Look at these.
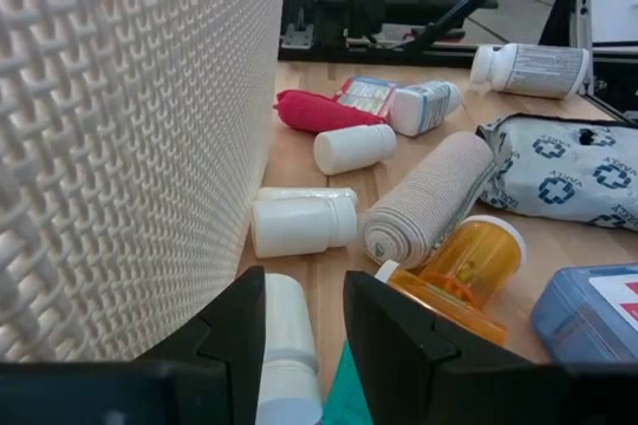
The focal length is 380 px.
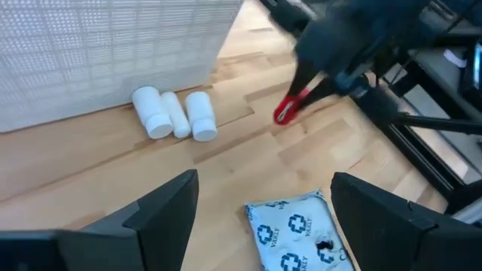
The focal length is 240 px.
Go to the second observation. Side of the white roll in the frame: left.
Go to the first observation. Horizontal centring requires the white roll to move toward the left.
